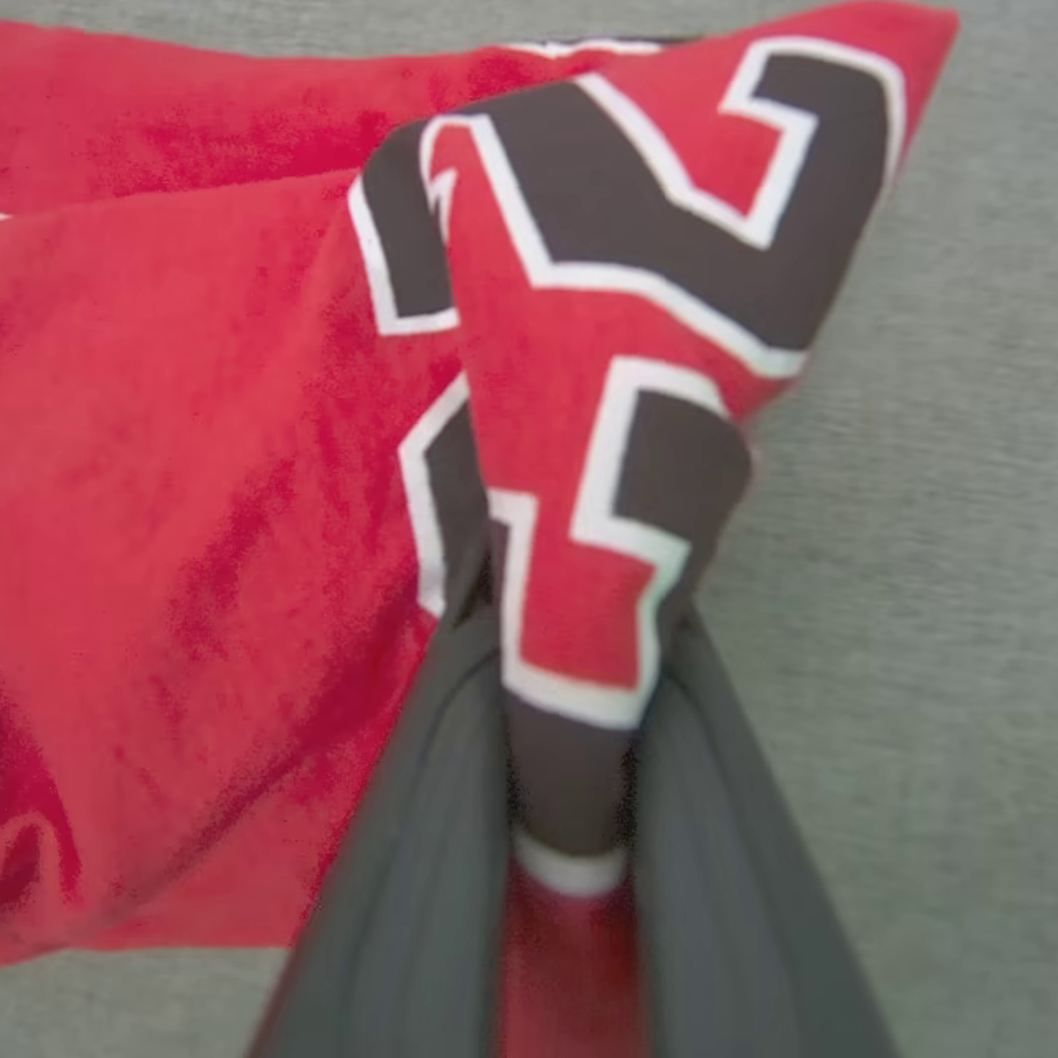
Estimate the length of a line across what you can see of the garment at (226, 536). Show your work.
Real size ≈ 16.9 cm
Endpoints: (219, 943), (235, 56)
Size in the image = √((235 - 219)² + (943 - 56)²) = 887 px
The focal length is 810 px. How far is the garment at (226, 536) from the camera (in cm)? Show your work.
Depth = focal length × real size / size in the image = 810 × 16.9 / 887 = 15.4 cm
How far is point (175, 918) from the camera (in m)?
0.14
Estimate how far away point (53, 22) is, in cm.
17.3
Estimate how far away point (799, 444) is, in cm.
15.1
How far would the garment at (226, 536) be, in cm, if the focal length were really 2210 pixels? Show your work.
Depth = focal length × real size / size in the image = 2210 × 16.9 / 887 = 42.1 cm
